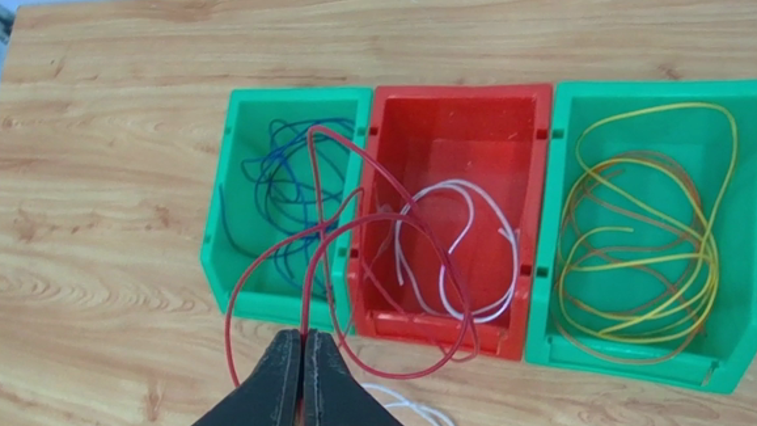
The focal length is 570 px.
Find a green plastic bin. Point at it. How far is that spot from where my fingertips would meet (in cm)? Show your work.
Where the fingertips would meet: at (298, 344), depth ~ 14.9 cm
Green plastic bin: at (685, 134), depth ~ 37.6 cm
Forward = object depth - fingertip depth = 37.6 - 14.9 = 22.7 cm
Right of the fingertips ~ 26.0 cm
Down from the fingertips ~ -11.4 cm
Straight-line distance = sqrt(forward**2 + right**2 + down**2) = sqrt(22.7**2 + 26.0**2 + (-11.4)**2) = 36.3 cm
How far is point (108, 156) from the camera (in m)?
0.60
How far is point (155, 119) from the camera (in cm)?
58.4
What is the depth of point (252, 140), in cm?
47.1
